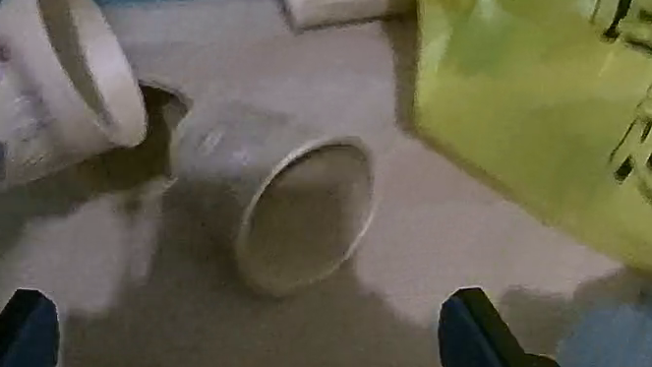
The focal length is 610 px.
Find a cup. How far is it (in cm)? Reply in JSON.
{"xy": [248, 169], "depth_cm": 23.7}
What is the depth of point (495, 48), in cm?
27.0
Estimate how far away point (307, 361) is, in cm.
23.2
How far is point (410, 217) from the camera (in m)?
0.282
